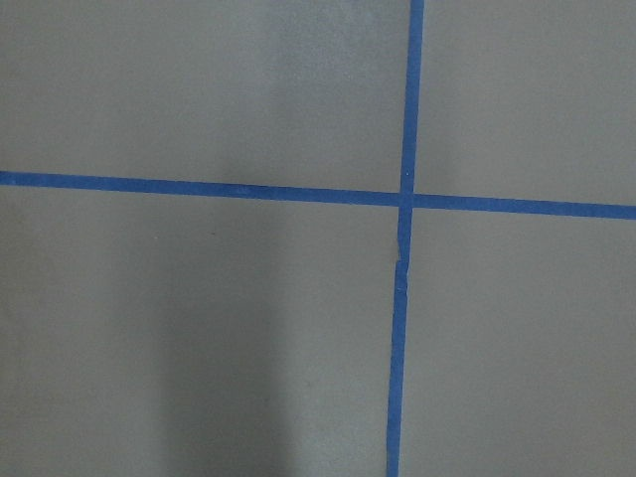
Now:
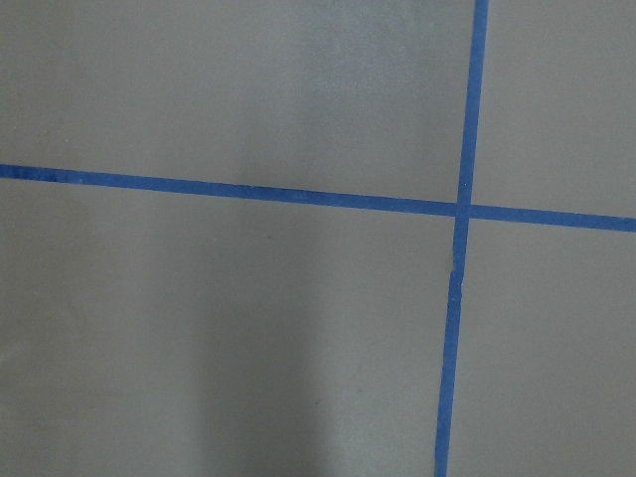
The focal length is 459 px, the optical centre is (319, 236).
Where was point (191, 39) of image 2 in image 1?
[125, 33]
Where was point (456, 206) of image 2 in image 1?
[399, 196]
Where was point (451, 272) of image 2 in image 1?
[396, 262]
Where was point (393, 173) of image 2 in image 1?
[335, 165]
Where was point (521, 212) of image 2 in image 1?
[463, 199]
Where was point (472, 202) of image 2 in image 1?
[415, 191]
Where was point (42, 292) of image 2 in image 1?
out of view
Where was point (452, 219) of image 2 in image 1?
[396, 208]
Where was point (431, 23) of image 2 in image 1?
[369, 13]
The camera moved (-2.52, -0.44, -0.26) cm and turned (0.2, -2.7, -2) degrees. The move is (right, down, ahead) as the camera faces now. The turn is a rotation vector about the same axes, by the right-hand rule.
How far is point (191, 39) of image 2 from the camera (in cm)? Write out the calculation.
Same point in image 1: (125, 33)
Lens distortion: small
With the camera's turn undone = (125, 33) rotated by (-0.2, 2.7, 2) degrees = (157, 32)
Parallax in x = 157 - 191 = -34 px
Pixels from centre = 157 - 319 = -162 px
Depth = (focal length * move right - pixels from centre * move ahead) / parallax = (459 * (-2.52) - (-162) * (-0.26)) / (-34) = (-1156.68 - 42.12) / (-34) = -1198.8 / (-34) = 35.3 cm
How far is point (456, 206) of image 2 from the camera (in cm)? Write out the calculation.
Same point in image 1: (399, 196)
Lens distortion: small
With the camera's turn undone = (399, 196) rotated by (-0.2, 2.7, 2) degrees = (423, 200)
Parallax in x = 423 - 456 = -33 px
Pixels from centre = 423 - 319 = 104 px
Depth = (focal length * move right - pixels from centre * move ahead) / parallax = (459 * (-2.52) - 104 * (-0.26)) / (-33) = (-1156.68 - (-27.04)) / (-33) = -1129.64 / (-33) = 34.2 cm
